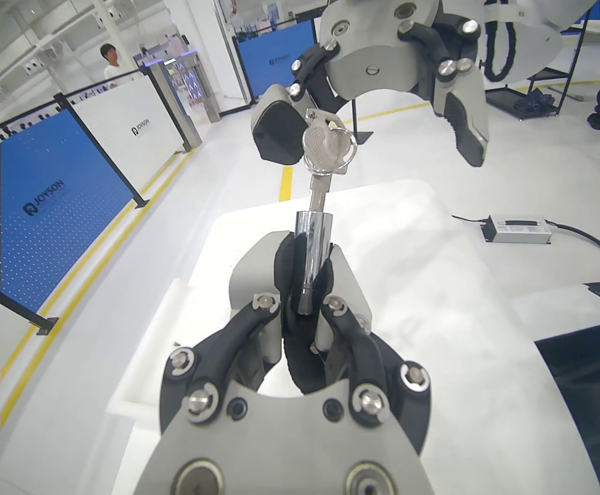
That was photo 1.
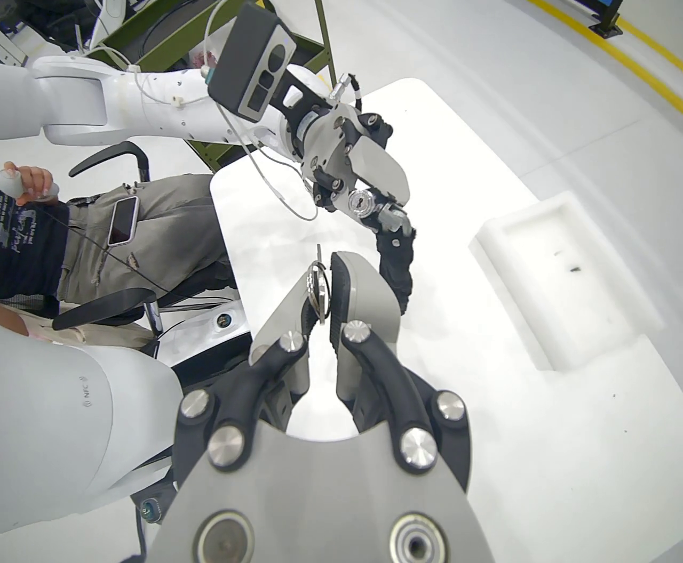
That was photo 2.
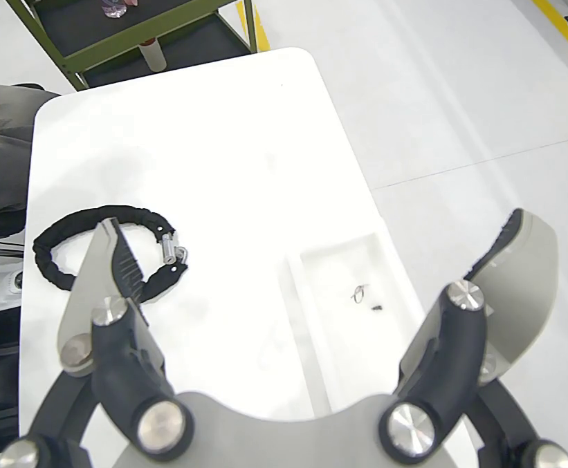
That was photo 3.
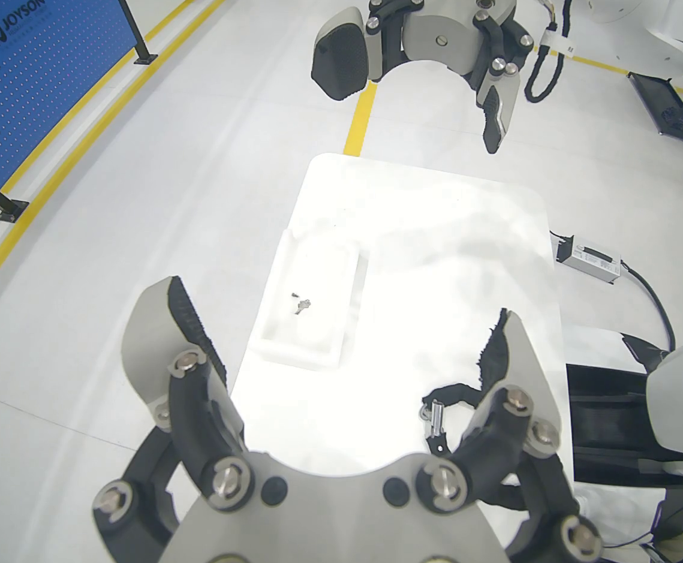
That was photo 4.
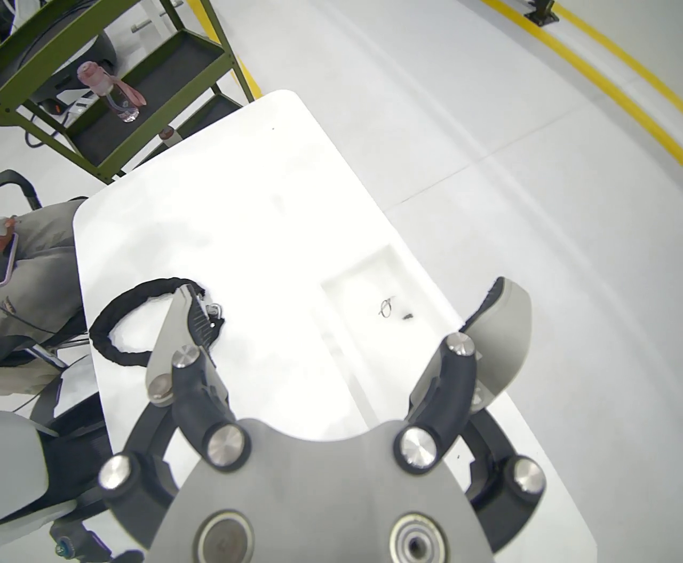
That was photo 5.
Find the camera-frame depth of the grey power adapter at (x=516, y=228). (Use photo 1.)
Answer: The camera is 103.8 cm from the grey power adapter at (x=516, y=228).
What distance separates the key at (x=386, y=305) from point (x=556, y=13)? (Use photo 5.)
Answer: About 229.8 cm, straight-line.
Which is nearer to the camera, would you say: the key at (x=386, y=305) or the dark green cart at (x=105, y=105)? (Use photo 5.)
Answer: It looks like the key is nearer.
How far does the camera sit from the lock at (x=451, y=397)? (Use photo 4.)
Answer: It's 48.5 cm away.
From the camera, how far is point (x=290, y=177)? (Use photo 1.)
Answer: That's 207.8 cm.
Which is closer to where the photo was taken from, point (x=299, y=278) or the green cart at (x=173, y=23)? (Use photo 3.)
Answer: Pretty sure it's point (x=299, y=278).
